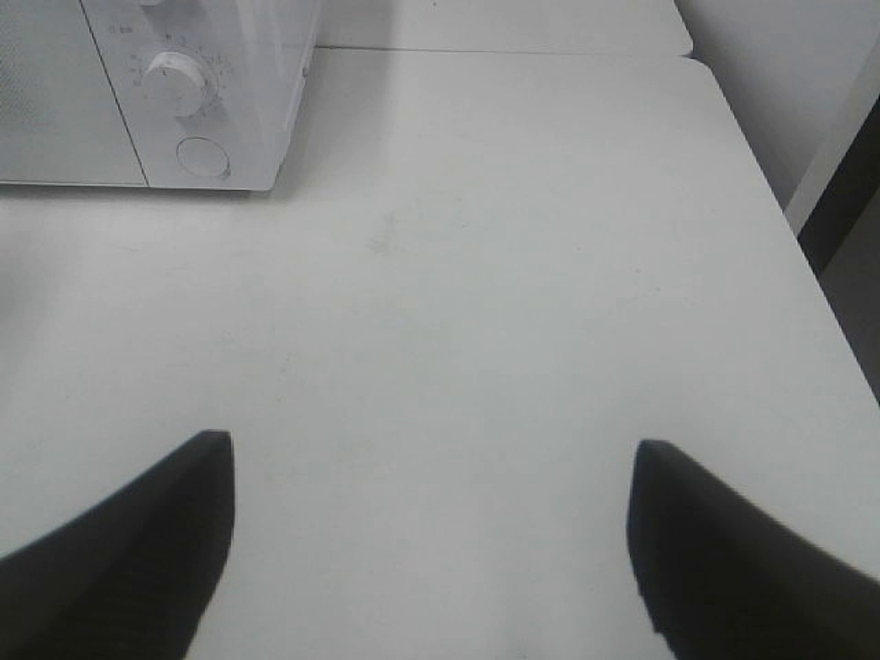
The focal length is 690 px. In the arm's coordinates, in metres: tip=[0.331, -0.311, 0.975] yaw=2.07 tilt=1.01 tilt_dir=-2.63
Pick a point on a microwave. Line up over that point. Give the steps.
Microwave: at (206, 83)
Where the gripper would land: below the image
Error right in the image ~ -0.148 m
Error up in the image ~ 0.340 m
Image right, in the arm's axes = (cos(yaw), sin(yaw)) = (cos(2.07), sin(2.07)) = (-0.479, 0.878)
Image up, in the arm's axes = (-sin(yaw), cos(yaw)) = (-0.878, -0.479)
Move = error right * image right + error up * image up = -0.148 * (-0.479, 0.878) + 0.340 * (-0.878, -0.479) = (-0.228, -0.293) m
Target = tip + move = (0.331, -0.311) + (-0.228, -0.293) = (0.103, -0.604) m
Distance to move = sqrt((-0.228)**2 + (-0.293)**2) = 0.371 m
Already lined up (within 0.02 m)? 0.371 >= 0.02, so no
